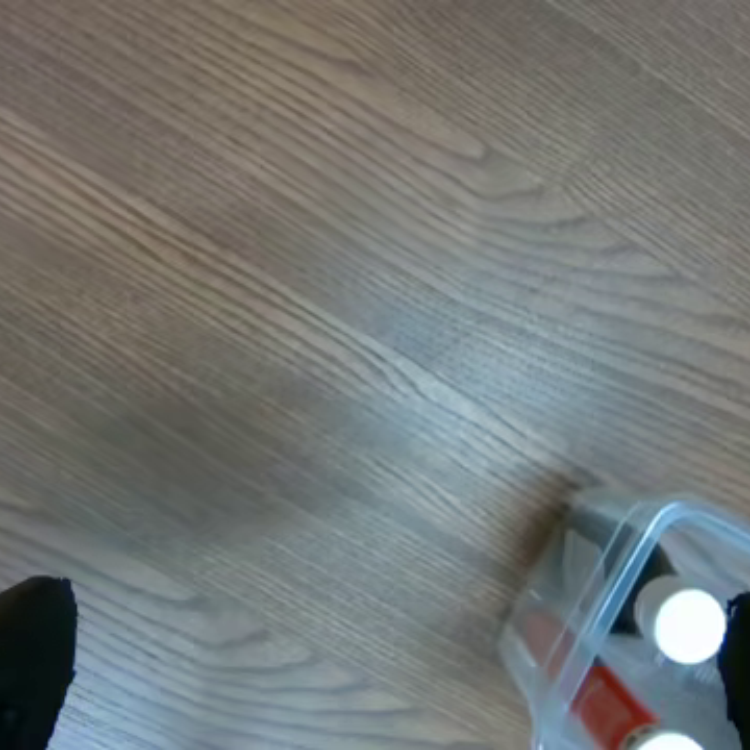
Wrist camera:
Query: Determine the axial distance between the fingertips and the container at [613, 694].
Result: 0.120 m in the pointing direction.
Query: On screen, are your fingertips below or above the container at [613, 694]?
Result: In the image, the fingertips are above the container at [613, 694].
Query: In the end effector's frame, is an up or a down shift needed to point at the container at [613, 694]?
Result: Move the gripper down.
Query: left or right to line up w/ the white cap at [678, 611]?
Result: Right, that's it.
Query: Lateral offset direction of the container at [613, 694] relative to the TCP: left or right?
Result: Looks like right.
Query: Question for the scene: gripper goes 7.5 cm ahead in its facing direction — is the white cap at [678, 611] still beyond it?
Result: Yep.
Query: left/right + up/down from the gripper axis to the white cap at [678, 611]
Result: It's 0.110 m right and 0.125 m down.
